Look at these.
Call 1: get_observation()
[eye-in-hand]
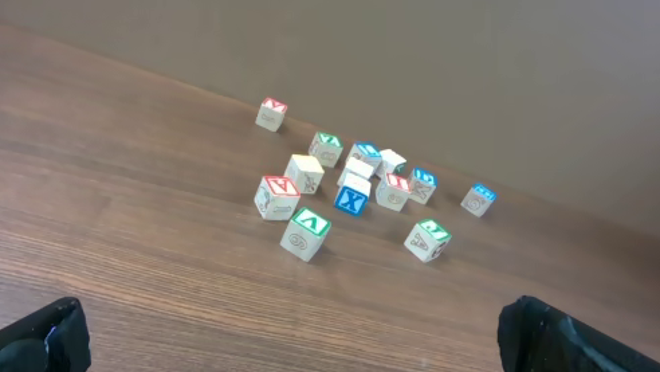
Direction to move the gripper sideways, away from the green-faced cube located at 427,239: left.
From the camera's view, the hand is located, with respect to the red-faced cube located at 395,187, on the left.
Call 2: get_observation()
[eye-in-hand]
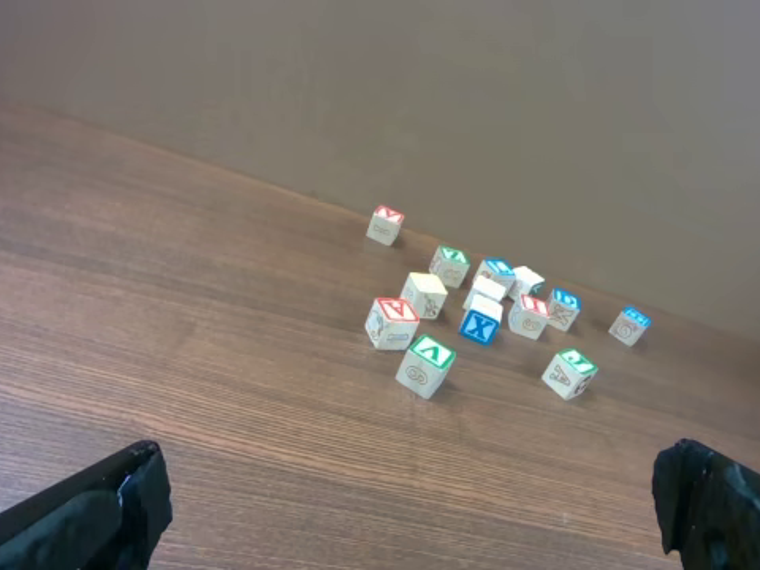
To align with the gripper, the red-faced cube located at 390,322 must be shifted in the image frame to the right.
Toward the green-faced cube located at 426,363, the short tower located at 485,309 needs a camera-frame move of 2.1 inches to the left, 1.4 inches down and 3.7 inches back.
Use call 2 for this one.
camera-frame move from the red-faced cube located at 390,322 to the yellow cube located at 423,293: 1.0 inches to the right, 0.8 inches up and 2.1 inches forward
